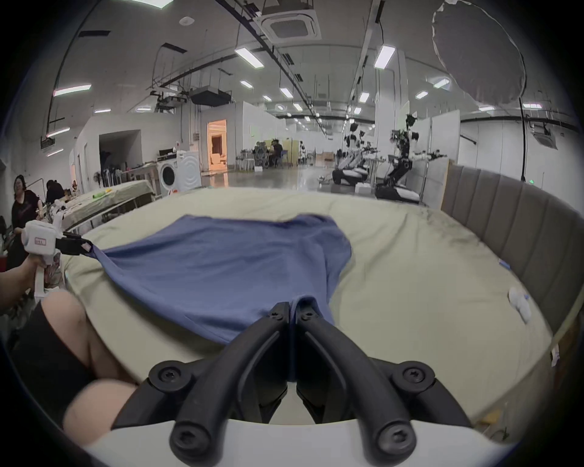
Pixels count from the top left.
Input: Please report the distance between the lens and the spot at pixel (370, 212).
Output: approx. 0.76 metres
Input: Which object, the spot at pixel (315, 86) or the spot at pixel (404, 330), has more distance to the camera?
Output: the spot at pixel (315, 86)
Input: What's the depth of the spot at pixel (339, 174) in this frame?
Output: approx. 3.88 metres
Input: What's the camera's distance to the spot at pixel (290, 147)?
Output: approx. 7.16 metres
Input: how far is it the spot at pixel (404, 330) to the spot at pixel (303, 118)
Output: approx. 8.71 metres
